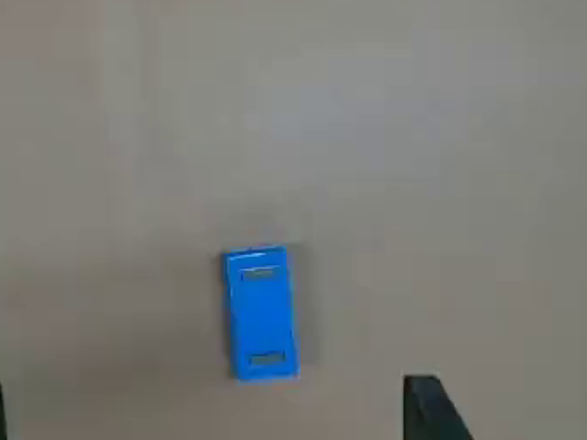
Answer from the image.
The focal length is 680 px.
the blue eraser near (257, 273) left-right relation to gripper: right
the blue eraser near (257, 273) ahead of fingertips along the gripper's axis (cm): 40.4
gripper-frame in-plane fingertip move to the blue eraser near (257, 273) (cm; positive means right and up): [1.6, -10.1]
